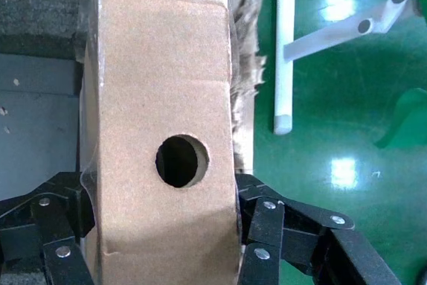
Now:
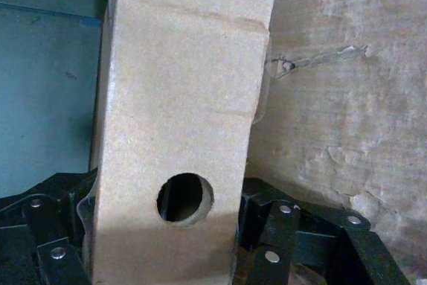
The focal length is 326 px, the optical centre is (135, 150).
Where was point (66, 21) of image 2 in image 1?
[57, 97]
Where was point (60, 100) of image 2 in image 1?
[55, 144]
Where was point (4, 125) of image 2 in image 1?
[19, 162]
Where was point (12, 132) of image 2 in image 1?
[24, 166]
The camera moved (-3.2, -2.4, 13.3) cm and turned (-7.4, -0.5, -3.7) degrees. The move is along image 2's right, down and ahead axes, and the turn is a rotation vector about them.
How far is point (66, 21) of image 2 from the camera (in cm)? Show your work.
Same point in image 1: (57, 97)
Lens distortion: small
Corrected for the turn = (57, 97) rotated by (7.4, 0.5, 3.7) degrees = (63, 48)
Parallax in y = 48 - 21 = 27 px
Pixels from centre = 48 - 150 = -102 px
Depth = (focal length * move down - pixels from centre * move ahead) / parallax = (326 * (-2.4) - (-102) * 13.3) / 27 = (-782.4 - (-1356.6)) / 27 = 574.2 / 27 = 21.3 cm
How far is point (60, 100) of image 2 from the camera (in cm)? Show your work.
Same point in image 1: (55, 144)
Lens distortion: small
Corrected for the turn = (55, 144) rotated by (7.4, 0.5, 3.7) degrees = (59, 96)
Parallax in y = 96 - 100 = -4 px, too small to triangulate
Depth ≈ 23.7 cm
